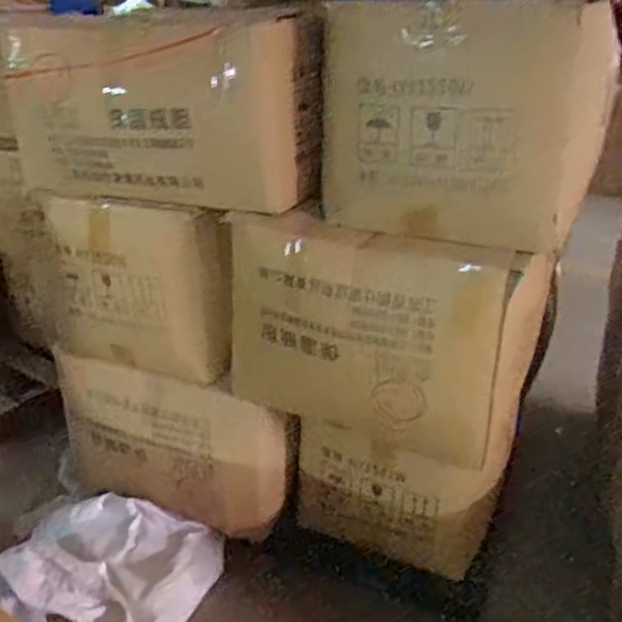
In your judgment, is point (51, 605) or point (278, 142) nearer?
point (278, 142)

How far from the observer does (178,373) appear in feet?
5.111

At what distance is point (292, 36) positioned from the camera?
4.176 feet

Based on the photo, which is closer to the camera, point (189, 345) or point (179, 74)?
point (179, 74)

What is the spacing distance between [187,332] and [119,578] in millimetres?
608

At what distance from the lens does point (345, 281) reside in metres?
1.318

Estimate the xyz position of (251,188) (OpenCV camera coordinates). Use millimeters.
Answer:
(-116, -236, 1296)

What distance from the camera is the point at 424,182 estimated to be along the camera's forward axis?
4.033 feet

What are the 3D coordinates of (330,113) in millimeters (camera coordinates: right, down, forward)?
(39, -386, 1309)

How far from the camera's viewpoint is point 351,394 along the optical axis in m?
1.396

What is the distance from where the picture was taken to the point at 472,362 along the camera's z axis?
1.264m

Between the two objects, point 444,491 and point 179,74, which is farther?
point 444,491

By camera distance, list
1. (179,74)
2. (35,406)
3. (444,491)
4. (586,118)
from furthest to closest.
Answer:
(35,406) → (444,491) → (179,74) → (586,118)

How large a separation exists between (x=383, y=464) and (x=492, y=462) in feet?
0.805

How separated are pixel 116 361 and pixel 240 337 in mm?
361

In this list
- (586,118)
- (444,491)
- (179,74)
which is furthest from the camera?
(444,491)

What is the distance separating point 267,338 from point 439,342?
1.217 feet

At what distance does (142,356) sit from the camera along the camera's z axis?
158.0 centimetres

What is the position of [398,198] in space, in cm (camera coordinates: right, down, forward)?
(16.5, -21.1, 126.3)

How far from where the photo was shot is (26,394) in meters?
2.372

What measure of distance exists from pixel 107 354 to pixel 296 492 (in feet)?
1.908

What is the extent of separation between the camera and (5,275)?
2.500 meters

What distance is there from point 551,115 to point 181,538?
1.322 meters
